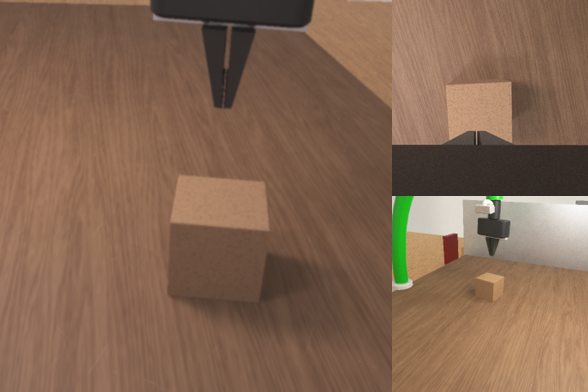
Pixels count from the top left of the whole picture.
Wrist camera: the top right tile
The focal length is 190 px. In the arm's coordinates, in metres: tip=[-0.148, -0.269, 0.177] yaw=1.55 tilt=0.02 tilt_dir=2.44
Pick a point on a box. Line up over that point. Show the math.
Box: at (480, 107)
Going straight down, the gripper lands at: (475, 112)
Offset right in the picture ≈ 0.008 m
Offset up in the picture ≈ 0.006 m
Picture right, in the arm's axes = (cos(yaw), sin(yaw)) = (cos(1.55), sin(1.55)) = (0.021, 1.000)
Picture up, in the arm's axes = (-sin(yaw), cos(yaw)) = (-1.000, 0.021)
Move = offset right * picture right + offset up * picture up = 0.008 * (0.021, 1.000) + 0.006 * (-1.000, 0.021) = (-0.006, 0.008) m
Goal = tip + move = (-0.148, -0.269) + (-0.006, 0.008) = (-0.154, -0.261) m
Distance to move = sqrt((-0.006)^2 + 0.008^2) = 0.010 m
Already lined up (within 0.02 m)? 0.010 < 0.02, so yes
